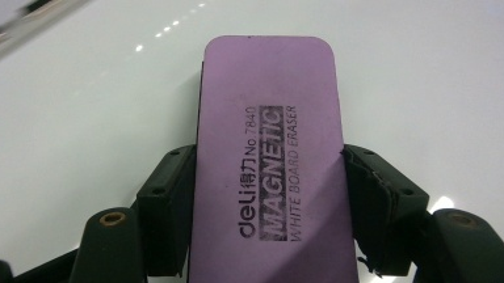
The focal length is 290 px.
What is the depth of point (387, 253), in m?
0.069
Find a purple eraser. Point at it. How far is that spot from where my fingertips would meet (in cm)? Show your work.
Where the fingertips would meet: pixel (265, 176), depth ≈ 11.4 cm
Purple eraser: pixel (273, 265), depth ≈ 7.8 cm
Forward = object depth - fingertip depth = 7.8 - 11.4 = -3.6 cm
Right of the fingertips ≈ -0.1 cm
Down from the fingertips ≈ 2.2 cm
Distance = √(forward² + right² + down²) = √((-3.6)² + (-0.1)² + 2.2²) = 4.2 cm
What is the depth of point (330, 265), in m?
0.078
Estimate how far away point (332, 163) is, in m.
0.088
